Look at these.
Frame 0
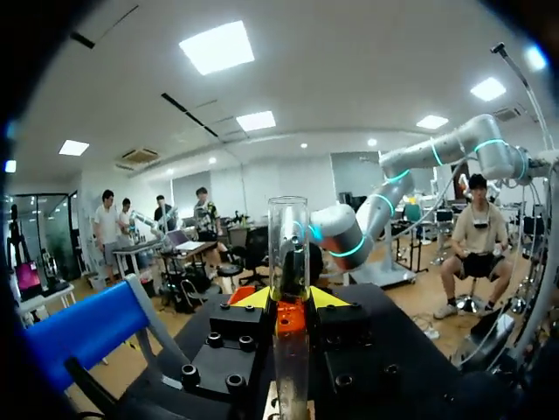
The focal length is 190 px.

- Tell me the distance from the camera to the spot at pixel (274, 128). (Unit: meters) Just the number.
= 3.37
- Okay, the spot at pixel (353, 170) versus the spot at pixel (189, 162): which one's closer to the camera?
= spot at pixel (189, 162)
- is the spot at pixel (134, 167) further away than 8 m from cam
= no
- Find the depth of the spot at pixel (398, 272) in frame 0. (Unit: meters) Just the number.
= 2.10
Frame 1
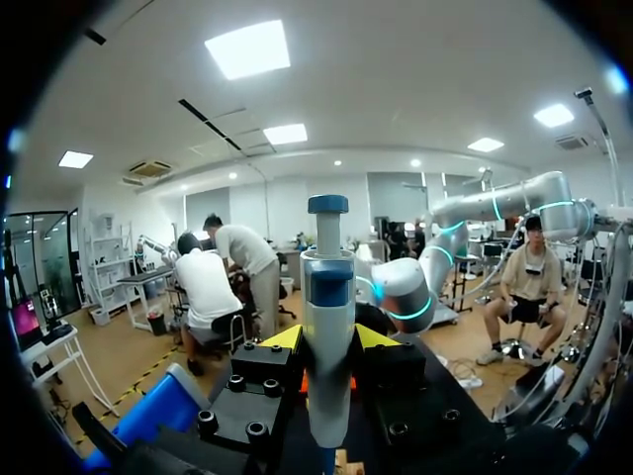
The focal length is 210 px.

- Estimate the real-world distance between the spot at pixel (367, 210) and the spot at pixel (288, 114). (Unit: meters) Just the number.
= 3.54
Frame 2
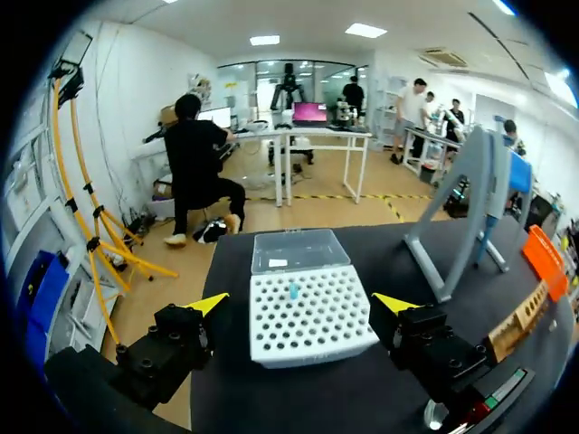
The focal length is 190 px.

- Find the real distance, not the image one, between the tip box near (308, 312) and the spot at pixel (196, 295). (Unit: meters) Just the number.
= 1.17
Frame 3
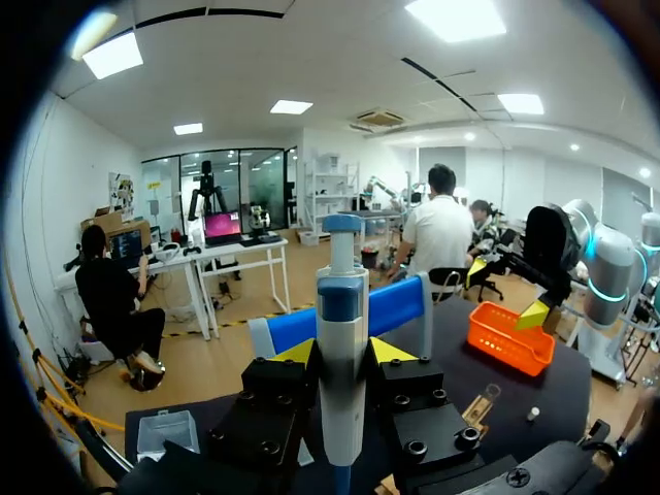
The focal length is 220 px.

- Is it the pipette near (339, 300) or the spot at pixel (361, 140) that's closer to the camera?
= pipette near (339, 300)
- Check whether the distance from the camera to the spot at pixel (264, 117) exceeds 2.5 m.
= yes
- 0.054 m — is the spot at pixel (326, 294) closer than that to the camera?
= no
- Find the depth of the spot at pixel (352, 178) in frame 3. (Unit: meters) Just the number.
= 5.04
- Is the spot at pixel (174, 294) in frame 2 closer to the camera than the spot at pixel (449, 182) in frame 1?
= yes
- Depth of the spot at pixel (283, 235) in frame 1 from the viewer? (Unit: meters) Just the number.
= 5.27
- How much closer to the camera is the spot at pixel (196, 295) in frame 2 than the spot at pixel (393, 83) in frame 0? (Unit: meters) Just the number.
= 0.70
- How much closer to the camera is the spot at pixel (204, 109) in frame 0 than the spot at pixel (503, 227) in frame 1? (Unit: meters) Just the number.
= 2.64
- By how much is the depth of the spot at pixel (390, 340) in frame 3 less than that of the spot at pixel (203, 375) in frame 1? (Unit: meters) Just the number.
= 0.81
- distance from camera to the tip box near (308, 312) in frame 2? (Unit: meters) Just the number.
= 0.19
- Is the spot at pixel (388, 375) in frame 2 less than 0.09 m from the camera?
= no
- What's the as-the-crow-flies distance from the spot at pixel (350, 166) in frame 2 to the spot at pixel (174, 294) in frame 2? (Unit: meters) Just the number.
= 2.79
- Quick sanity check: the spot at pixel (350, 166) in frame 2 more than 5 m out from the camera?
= no
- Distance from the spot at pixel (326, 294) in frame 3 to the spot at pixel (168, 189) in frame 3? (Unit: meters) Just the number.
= 5.84
